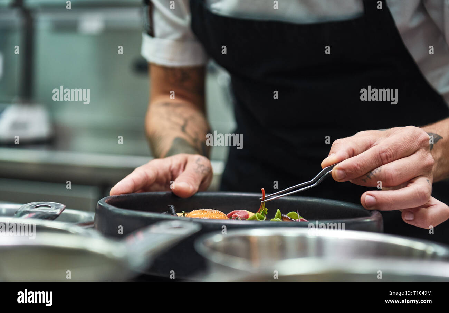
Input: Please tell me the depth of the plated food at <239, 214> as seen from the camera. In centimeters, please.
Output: 70.1 centimeters
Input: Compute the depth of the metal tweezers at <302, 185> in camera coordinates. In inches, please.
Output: 28.5 inches
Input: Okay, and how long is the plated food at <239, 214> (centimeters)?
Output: 14.6 centimeters
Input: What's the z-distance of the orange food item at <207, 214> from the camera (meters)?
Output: 0.680 meters
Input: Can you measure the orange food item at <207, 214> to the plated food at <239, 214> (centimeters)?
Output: 3.8 centimeters
